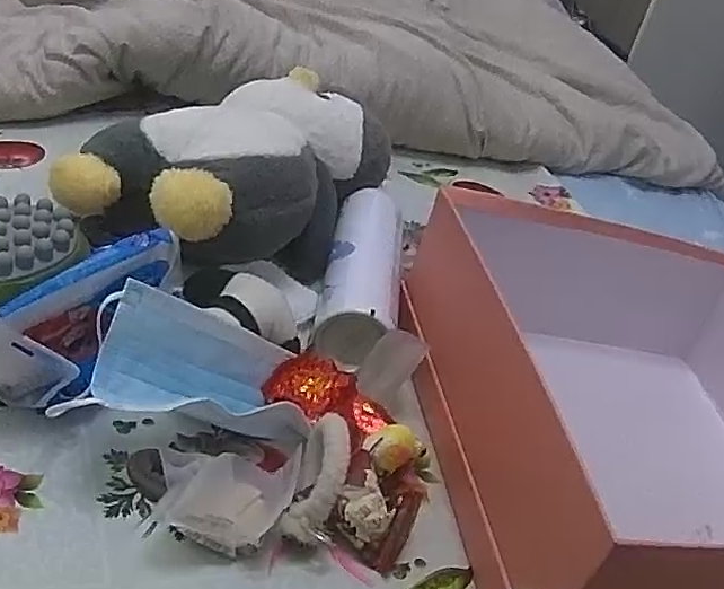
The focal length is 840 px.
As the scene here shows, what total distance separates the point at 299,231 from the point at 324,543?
27.6 cm

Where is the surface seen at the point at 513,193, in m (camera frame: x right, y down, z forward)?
(0.178, -0.119, 0.974)

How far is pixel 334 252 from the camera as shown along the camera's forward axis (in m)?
0.67

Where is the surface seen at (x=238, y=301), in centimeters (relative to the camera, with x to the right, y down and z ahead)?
(-8.0, 0.4, 54.2)

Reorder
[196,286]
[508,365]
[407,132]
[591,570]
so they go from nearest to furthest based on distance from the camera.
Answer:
[591,570]
[508,365]
[196,286]
[407,132]

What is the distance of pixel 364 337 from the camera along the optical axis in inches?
23.29

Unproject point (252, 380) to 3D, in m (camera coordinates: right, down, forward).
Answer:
(-0.069, 0.054, 0.525)

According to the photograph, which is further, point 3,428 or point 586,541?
point 3,428

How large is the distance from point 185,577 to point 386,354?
0.22 meters

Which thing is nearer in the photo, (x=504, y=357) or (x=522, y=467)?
(x=522, y=467)

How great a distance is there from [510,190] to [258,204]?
0.47m

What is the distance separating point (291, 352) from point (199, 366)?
3.47 inches

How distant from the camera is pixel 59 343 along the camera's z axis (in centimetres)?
47.4

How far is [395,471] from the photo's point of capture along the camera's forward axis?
523 mm

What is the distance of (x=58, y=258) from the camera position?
55.1 cm

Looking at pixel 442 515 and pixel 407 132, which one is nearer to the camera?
pixel 442 515

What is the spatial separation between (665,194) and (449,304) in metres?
0.70

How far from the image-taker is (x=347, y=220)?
701 millimetres

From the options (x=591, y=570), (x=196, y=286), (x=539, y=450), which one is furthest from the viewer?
(x=196, y=286)

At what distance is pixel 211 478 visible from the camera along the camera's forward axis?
44.6cm

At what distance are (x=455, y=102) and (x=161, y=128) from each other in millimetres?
424

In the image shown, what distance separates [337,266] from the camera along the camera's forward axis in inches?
25.16

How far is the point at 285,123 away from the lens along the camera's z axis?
69.4 centimetres
